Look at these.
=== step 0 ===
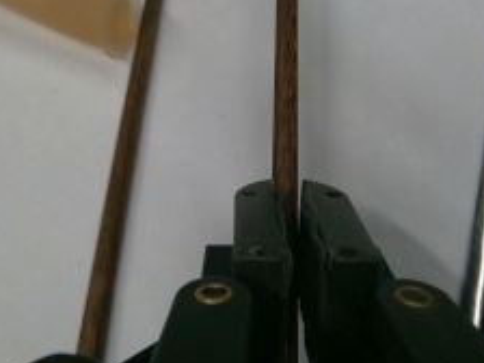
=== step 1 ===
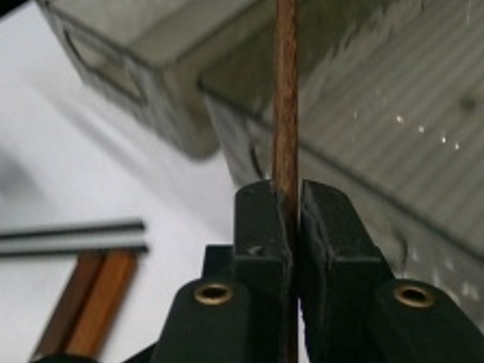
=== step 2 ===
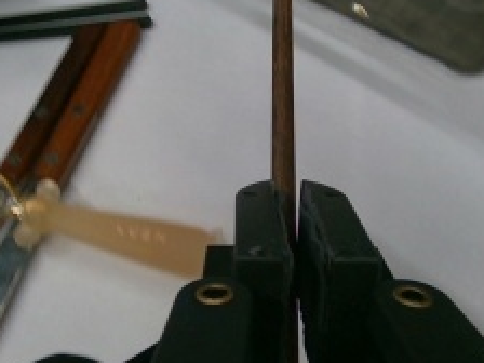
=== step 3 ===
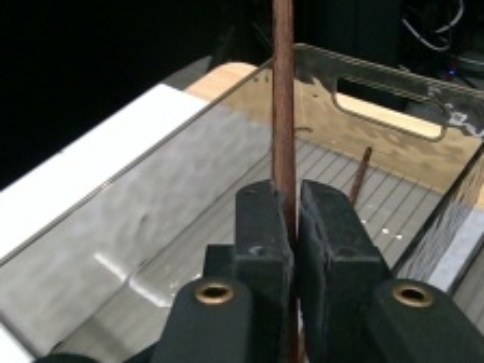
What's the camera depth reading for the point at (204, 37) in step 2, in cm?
23.9
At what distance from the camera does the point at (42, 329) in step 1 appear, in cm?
24.3
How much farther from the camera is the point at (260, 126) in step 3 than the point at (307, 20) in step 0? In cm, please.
21.2
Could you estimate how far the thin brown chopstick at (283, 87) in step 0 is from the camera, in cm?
12.8
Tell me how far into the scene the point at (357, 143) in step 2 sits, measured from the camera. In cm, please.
19.1
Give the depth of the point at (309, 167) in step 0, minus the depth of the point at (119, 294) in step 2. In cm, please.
-4.5
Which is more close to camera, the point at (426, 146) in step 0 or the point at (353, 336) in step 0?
point at (353, 336) in step 0
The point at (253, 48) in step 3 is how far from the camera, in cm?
140.8
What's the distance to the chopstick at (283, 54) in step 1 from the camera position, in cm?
11.3
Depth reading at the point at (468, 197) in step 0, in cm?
11.9
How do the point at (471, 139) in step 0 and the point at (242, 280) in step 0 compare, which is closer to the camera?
point at (242, 280) in step 0
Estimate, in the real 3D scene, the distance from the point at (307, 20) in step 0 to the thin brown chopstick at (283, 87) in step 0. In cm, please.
2.7
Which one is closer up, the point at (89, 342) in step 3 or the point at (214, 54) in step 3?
point at (89, 342) in step 3
